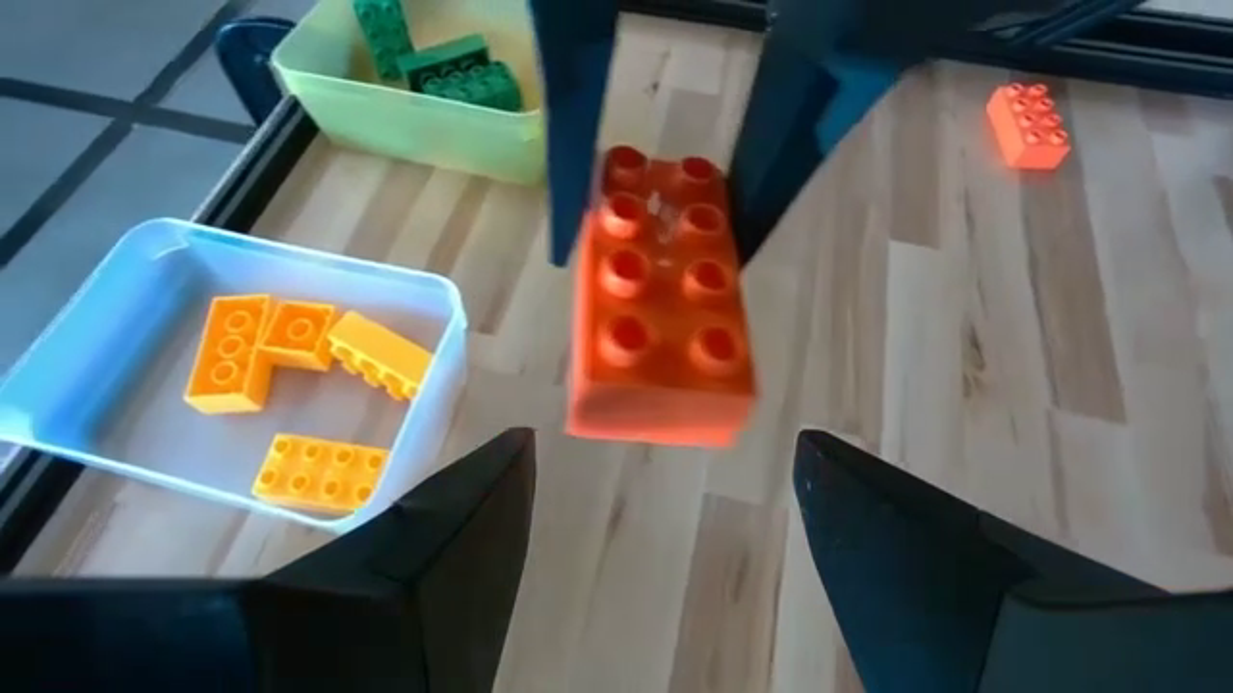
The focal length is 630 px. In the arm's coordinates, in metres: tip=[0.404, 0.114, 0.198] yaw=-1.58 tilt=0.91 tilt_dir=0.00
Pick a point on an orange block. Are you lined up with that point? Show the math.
Orange block: pixel (661, 368)
Where the gripper would land if it went straight down: (651, 635)
Gap right in the picture ≈ -0.003 m
Gap up in the picture ≈ 0.013 m
Picture right, in the arm's axes = (cos(yaw), sin(yaw)) = (cos(-1.58), sin(-1.58)) = (-0.009, -1.000)
Picture up, in the arm's axes = (-sin(yaw), cos(yaw)) = (1.000, -0.009)
Move = gap right * picture right + gap up * picture up = -0.003 * (-0.009, -1.000) + 0.013 * (1.000, -0.009) = (0.013, 0.003) m
Target = tip + move = (0.404, 0.114) + (0.013, 0.003) = (0.417, 0.117) m
Length of the move = sqrt(0.013^2 + 0.003^2) = 0.013 m
Lined up (within 0.02 m)? 0.013 < 0.02, so yes
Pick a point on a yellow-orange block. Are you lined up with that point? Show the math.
Yellow-orange block: pixel (374, 353)
Where the gripper would land if it went straight down: (651, 635)
Gap right in the picture ≈ -0.140 m
Gap up in the picture ≈ 0.130 m
Picture right, in the arm's axes = (cos(yaw), sin(yaw)) = (cos(-1.58), sin(-1.58)) = (-0.009, -1.000)
Picture up, in the arm's axes = (-sin(yaw), cos(yaw)) = (1.000, -0.009)
Move = gap right * picture right + gap up * picture up = -0.140 * (-0.009, -1.000) + 0.130 * (1.000, -0.009) = (0.131, 0.139) m
Target = tip + move = (0.404, 0.114) + (0.131, 0.139) = (0.535, 0.253) m
Length of the move = sqrt(0.131^2 + 0.139^2) = 0.191 m
Lined up (within 0.02 m)? 0.191 >= 0.02, so no
